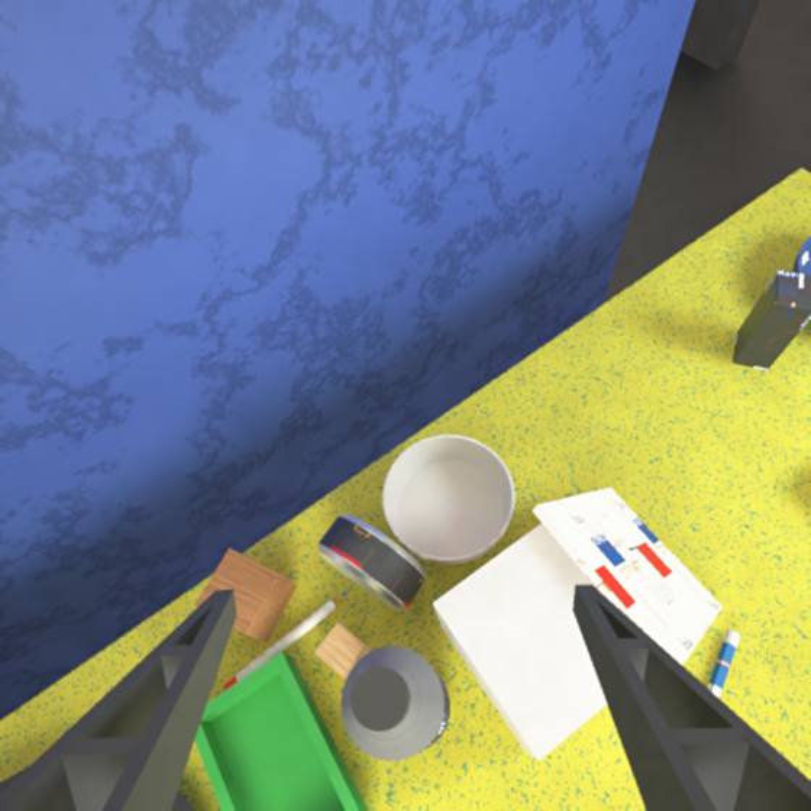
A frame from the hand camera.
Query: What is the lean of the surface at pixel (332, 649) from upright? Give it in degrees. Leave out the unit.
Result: 90
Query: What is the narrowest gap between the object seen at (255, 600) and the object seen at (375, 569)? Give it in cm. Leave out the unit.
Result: 3.3
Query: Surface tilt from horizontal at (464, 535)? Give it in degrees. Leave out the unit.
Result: 0
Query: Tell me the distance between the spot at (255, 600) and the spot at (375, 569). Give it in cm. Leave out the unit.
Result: 10.3
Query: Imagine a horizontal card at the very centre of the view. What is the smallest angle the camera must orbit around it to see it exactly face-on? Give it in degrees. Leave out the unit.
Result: 29
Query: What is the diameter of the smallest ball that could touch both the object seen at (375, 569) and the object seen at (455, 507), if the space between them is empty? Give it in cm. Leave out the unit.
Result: 0.8
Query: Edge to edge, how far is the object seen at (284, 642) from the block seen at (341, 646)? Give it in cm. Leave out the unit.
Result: 1.6
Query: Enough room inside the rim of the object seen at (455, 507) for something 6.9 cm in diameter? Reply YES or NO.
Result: YES
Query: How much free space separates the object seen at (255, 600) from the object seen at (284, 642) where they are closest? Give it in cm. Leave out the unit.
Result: 0.6
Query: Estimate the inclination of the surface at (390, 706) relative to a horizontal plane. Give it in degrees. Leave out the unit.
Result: 0
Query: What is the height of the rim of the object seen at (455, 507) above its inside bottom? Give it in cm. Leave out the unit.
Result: 3.7
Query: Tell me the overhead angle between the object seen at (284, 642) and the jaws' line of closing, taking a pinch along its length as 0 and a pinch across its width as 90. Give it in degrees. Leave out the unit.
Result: 37
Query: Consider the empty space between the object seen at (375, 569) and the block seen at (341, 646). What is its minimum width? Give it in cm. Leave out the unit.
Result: 3.2
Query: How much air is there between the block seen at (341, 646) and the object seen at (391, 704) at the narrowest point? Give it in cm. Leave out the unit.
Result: 2.0
